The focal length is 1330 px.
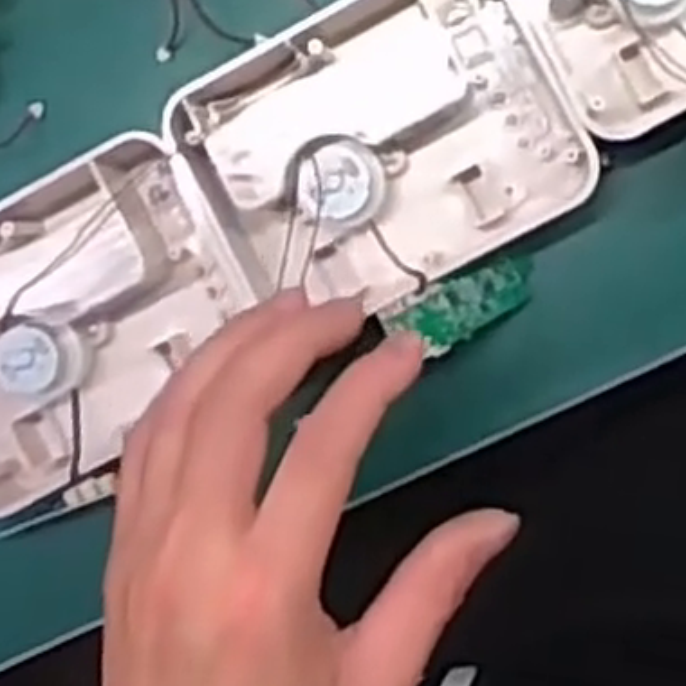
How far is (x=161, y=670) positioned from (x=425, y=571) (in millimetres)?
77

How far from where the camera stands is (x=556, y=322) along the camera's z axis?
487 mm

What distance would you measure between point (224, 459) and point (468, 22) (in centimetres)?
19.7

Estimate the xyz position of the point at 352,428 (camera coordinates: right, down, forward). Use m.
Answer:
(0.003, 0.023, 0.363)

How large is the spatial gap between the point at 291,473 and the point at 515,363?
0.151m

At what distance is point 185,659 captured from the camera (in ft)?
1.178

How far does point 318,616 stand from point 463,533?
0.049 m

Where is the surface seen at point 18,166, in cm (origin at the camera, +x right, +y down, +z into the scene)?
(-12.5, -6.8, 51.3)

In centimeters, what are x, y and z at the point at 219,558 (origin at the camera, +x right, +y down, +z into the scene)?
(-3.3, 5.7, 35.8)

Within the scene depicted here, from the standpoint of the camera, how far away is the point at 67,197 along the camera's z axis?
48.4 centimetres

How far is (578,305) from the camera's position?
19.14 inches

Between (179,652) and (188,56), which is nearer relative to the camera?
(179,652)

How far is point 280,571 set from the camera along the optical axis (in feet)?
1.156

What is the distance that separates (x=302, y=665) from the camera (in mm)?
361

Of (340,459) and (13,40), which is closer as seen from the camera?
(340,459)

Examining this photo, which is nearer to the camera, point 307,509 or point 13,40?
point 307,509

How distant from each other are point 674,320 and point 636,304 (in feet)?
0.053

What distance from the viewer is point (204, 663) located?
355mm

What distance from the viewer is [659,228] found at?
18.90 inches

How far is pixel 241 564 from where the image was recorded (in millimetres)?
355

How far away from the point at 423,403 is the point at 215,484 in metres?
0.132
